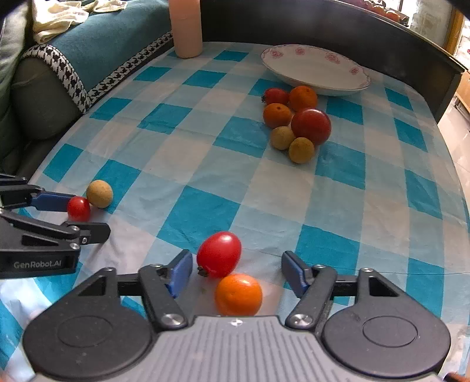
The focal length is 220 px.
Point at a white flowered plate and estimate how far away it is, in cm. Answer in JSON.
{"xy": [314, 70], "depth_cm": 31.1}
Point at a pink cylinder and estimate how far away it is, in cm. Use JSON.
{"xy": [186, 26], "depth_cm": 30.0}
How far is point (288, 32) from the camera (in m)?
0.337
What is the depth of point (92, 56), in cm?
22.8
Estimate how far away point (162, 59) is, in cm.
36.4
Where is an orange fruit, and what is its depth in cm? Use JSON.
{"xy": [238, 293], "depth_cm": 12.3}
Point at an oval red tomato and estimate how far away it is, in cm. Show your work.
Position in the image: (218, 254)
Opposite edges: (213, 278), (223, 231)
Span in the image = √((223 − 213)² + (278 − 231)²) = 48 px
Actual span ≈ 3.3 cm
Distance from the camera = focal length × actual span ÷ span in the image = 220 × 3.3 ÷ 48 = 15.1 cm
